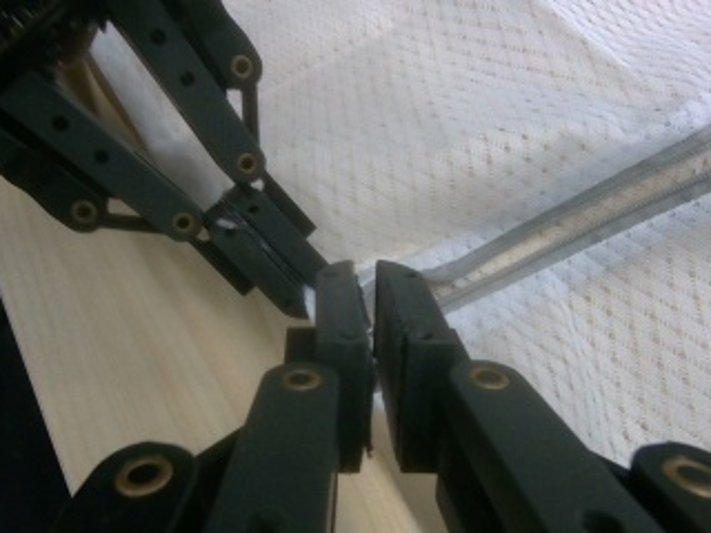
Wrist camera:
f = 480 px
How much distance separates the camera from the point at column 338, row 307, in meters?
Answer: 0.084
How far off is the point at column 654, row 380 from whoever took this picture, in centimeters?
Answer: 15.6
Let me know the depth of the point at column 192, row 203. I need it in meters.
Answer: 0.117
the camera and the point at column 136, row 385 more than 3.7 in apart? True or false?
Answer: true
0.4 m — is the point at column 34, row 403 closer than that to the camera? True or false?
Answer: true
